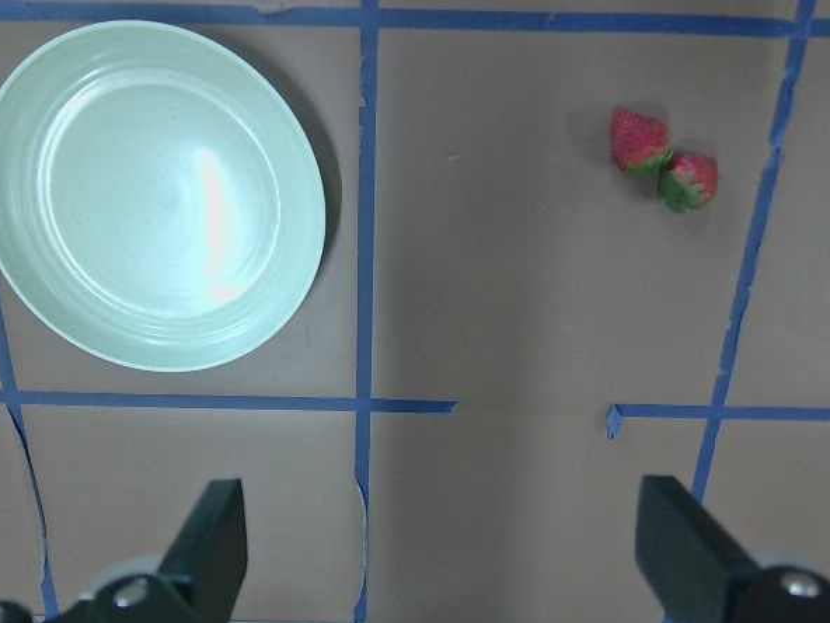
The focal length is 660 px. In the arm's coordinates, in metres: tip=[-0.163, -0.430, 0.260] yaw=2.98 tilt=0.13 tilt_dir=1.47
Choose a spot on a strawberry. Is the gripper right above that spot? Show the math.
Strawberry: pixel (641, 150)
Spot straight below the gripper: (415, 258)
Gap right in the picture ≈ 0.124 m
Gap up in the picture ≈ 0.064 m
Picture right, in the arm's axes = (cos(yaw), sin(yaw)) = (cos(2.98), sin(2.98)) = (-0.987, 0.161)
Picture up, in the arm's axes = (-sin(yaw), cos(yaw)) = (-0.161, -0.987)
Move = gap right × picture right + gap up × picture up = 0.124 × (-0.987, 0.161) + 0.064 × (-0.161, -0.987) = (-0.133, -0.043) m
New position = tip + move = (-0.163, -0.430) + (-0.133, -0.043) = (-0.296, -0.473) m
Length of the move = √((-0.133)² + (-0.043)²) = 0.140 m
Lined up (within 0.02 m)? 0.140 ≥ 0.02, so no
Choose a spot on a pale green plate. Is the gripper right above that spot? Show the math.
Pale green plate: pixel (149, 185)
Spot straight below the gripper: (415, 258)
Gap right in the picture ≈ -0.157 m
Gap up in the picture ≈ 0.049 m
Picture right, in the arm's axes = (cos(yaw), sin(yaw)) = (cos(2.98), sin(2.98)) = (-0.987, 0.161)
Picture up, in the arm's axes = (-sin(yaw), cos(yaw)) = (-0.161, -0.987)
Move = gap right × picture right + gap up × picture up = -0.157 × (-0.987, 0.161) + 0.049 × (-0.161, -0.987) = (0.147, -0.074) m
New position = tip + move = (-0.163, -0.430) + (0.147, -0.074) = (-0.016, -0.504) m
Length of the move = √(0.147² + (-0.074)²) = 0.165 m
Lined up (within 0.02 m)? 0.165 ≥ 0.02, so no
